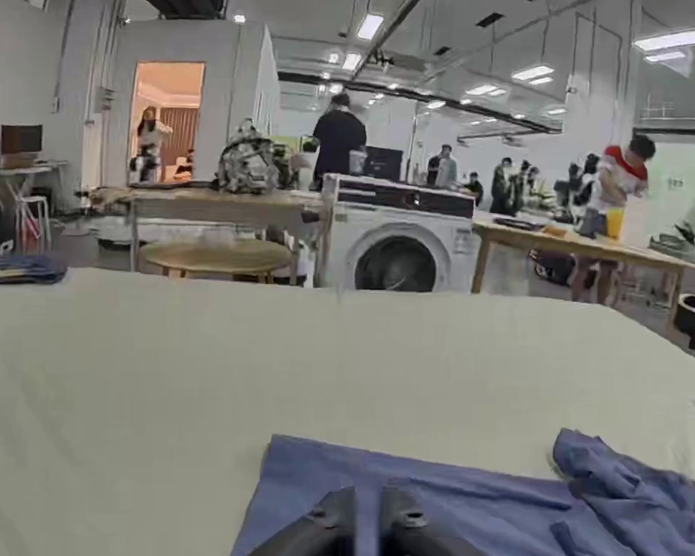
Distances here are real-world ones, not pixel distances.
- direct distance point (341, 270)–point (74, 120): 5.48 m
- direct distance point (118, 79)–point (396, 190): 6.02 m
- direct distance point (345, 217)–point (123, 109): 5.77 m
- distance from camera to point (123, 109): 5.47 m
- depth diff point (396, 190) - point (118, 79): -3.75 m
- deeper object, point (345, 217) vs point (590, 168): Point (590, 168)
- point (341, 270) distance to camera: 1.65 m
